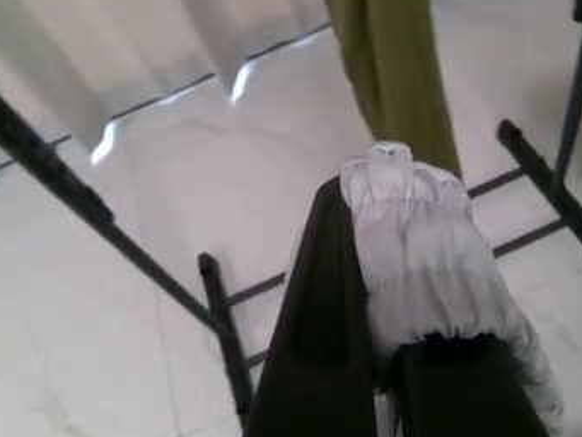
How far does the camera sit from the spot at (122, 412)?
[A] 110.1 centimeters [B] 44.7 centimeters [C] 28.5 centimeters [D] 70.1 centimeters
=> [A] 110.1 centimeters
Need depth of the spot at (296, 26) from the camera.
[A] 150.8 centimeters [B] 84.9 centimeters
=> [A] 150.8 centimeters
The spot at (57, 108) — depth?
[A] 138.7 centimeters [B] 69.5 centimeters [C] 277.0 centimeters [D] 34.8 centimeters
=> [A] 138.7 centimeters
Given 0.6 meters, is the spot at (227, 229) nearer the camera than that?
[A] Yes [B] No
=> [B] No
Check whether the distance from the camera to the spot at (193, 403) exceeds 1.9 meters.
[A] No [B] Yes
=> [A] No
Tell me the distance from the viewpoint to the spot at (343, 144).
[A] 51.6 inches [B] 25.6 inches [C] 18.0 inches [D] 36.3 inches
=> [A] 51.6 inches
